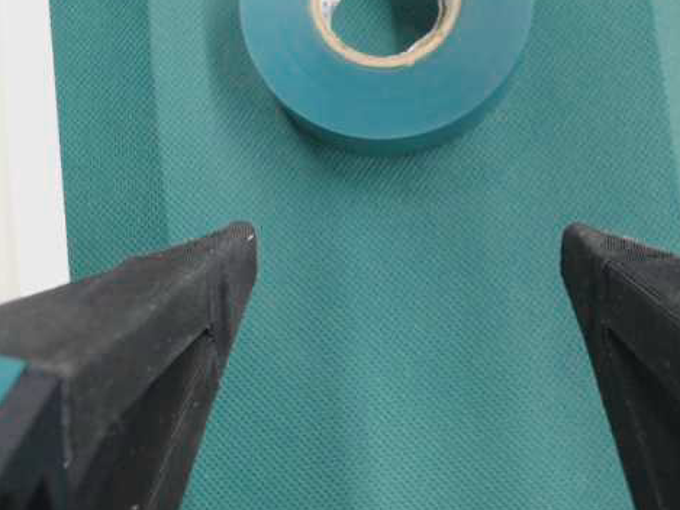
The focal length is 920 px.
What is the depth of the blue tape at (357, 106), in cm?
22.5
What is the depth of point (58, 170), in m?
0.20
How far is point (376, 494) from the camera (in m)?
0.22
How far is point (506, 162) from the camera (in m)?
0.23
